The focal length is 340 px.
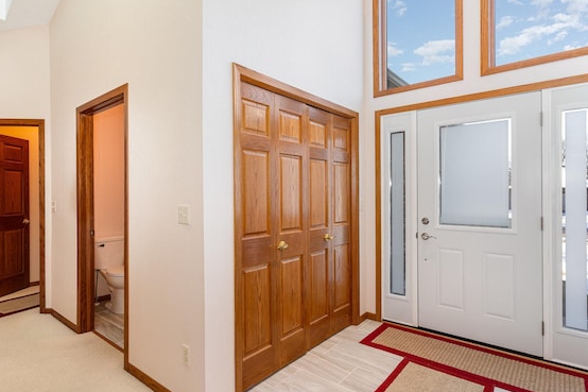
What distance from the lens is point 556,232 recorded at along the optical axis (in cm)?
255

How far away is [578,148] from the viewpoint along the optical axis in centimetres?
249

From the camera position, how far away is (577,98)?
247 centimetres

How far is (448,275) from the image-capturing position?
300 centimetres

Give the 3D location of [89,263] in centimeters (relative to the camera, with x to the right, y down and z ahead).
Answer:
(-188, 63, 300)

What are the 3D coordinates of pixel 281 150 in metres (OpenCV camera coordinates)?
(-0.09, -0.32, 2.38)

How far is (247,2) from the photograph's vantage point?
2.08 m

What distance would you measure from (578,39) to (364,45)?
64.7 inches

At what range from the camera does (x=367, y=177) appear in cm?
337

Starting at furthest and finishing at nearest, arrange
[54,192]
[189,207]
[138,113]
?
[54,192] → [138,113] → [189,207]

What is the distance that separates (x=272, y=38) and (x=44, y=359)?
9.48 feet

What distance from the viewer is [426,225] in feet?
10.2

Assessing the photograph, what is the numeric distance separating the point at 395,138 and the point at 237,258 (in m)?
2.04

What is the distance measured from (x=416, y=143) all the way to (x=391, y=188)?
0.47 m

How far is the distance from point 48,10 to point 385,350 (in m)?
4.50

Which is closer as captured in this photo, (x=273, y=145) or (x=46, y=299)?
(x=273, y=145)

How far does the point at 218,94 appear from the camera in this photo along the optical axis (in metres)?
1.87

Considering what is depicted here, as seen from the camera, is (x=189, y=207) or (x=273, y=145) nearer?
(x=189, y=207)

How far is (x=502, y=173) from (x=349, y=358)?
1.90 m

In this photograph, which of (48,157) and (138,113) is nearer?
(138,113)

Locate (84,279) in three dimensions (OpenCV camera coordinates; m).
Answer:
(-1.91, 0.77, 2.97)

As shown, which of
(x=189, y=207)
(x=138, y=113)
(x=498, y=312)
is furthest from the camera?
(x=498, y=312)

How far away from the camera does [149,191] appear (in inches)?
84.4
